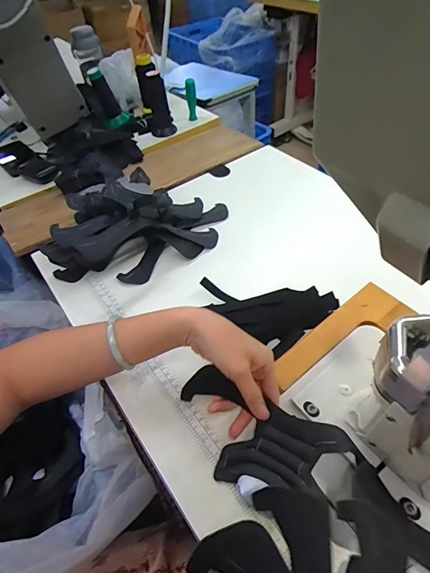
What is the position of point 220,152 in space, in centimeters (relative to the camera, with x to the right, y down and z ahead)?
(1.3, -30.2, 79.9)

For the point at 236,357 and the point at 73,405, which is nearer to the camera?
the point at 236,357

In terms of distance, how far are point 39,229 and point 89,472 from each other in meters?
0.429

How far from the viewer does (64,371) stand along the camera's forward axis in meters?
0.353

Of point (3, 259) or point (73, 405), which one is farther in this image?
point (3, 259)

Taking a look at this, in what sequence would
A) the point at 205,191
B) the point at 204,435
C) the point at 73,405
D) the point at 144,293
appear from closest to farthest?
the point at 204,435 → the point at 144,293 → the point at 73,405 → the point at 205,191

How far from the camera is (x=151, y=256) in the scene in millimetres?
580

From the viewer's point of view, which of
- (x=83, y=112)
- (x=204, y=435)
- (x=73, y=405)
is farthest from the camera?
(x=83, y=112)

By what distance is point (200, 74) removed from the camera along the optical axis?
48.33 inches

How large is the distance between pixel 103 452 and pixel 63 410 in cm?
19.4

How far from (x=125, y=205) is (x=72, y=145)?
1.305 feet

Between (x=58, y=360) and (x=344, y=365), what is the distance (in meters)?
0.306

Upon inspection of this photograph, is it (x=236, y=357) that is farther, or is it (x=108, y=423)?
(x=108, y=423)

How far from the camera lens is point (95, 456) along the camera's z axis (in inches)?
19.28

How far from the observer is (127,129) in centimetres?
89.4

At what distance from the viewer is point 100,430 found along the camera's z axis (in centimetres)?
48.8

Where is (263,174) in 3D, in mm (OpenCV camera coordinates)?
(102, -234, 746)

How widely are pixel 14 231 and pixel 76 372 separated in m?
0.403

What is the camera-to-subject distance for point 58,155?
82.2 cm

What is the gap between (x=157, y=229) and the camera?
562 mm

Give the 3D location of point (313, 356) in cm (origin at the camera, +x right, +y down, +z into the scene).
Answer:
(12.0, 8.5, 43.4)

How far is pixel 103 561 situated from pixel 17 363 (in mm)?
328

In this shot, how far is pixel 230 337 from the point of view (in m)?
0.356
